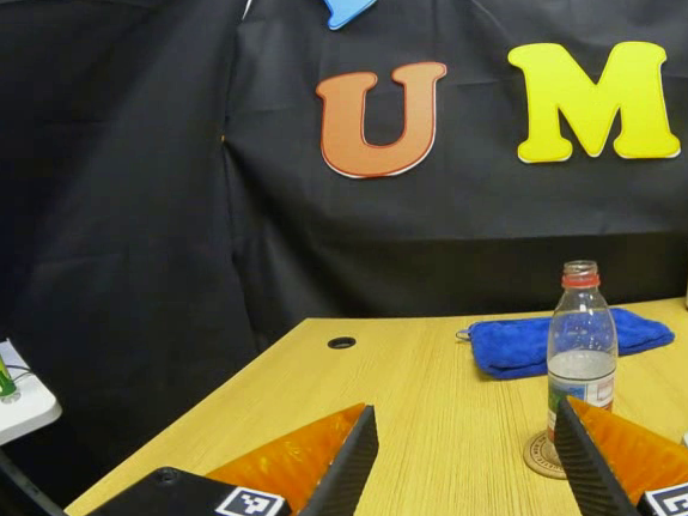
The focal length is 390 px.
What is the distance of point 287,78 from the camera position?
2.706 ft

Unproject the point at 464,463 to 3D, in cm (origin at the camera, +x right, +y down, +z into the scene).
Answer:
(9.9, 22.6, 30.6)

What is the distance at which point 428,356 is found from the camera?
1.885ft

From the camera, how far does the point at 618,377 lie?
37.3 cm

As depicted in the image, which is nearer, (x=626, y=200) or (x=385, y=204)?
(x=626, y=200)

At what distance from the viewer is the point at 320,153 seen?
2.664ft

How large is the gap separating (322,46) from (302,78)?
0.107m

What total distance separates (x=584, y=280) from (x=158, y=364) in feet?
2.641

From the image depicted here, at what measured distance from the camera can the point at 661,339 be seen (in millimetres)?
412

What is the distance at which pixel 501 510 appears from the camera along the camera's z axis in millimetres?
231

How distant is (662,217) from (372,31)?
789 mm

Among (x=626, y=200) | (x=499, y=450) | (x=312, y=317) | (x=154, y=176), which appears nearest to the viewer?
(x=499, y=450)

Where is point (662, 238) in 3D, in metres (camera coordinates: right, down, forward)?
(0.589, -0.042, 0.534)

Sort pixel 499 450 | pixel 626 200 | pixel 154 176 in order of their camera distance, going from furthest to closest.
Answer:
pixel 154 176 → pixel 626 200 → pixel 499 450

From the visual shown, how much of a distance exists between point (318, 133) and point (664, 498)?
860 mm

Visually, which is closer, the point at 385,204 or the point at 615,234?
the point at 615,234

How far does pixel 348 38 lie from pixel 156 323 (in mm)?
823

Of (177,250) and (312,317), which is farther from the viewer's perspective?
(312,317)

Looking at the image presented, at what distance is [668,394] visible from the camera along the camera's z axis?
0.299 meters

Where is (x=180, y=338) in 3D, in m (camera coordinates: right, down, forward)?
(-0.369, 0.188, 0.767)

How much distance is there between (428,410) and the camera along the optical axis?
421mm

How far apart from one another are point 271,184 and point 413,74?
411mm

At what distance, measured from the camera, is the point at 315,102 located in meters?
0.812
